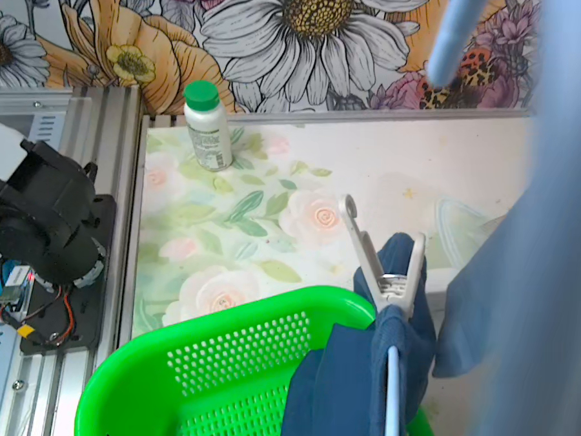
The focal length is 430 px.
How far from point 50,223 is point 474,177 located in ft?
1.76

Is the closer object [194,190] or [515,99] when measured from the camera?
[194,190]

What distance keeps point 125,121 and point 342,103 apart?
339 mm

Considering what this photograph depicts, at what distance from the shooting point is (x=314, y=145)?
0.68 metres

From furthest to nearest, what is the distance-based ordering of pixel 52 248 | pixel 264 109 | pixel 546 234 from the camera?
pixel 264 109 → pixel 52 248 → pixel 546 234

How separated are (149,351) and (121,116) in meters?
0.42

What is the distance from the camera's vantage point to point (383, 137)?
0.69 m

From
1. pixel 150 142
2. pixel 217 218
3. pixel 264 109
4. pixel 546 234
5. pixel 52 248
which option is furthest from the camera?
pixel 264 109

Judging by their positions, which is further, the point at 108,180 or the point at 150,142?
the point at 150,142

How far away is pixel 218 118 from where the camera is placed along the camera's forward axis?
0.60 metres

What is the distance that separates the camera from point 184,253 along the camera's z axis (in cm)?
57.5

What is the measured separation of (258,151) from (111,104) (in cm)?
22.7

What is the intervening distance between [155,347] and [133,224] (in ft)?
0.77

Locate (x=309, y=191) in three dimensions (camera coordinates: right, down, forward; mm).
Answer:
(33, -32, 630)

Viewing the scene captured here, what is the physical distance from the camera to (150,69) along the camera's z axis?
2.431 ft

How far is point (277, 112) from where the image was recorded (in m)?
0.80

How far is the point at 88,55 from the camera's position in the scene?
72.4 centimetres

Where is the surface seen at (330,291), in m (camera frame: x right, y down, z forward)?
(0.042, 0.068, 0.419)

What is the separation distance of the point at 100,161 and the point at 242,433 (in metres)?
0.40

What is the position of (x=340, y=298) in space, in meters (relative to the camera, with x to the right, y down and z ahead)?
(0.051, 0.074, 0.415)

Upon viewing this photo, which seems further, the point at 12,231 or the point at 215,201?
the point at 215,201

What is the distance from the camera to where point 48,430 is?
458mm

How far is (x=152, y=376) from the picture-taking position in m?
0.41
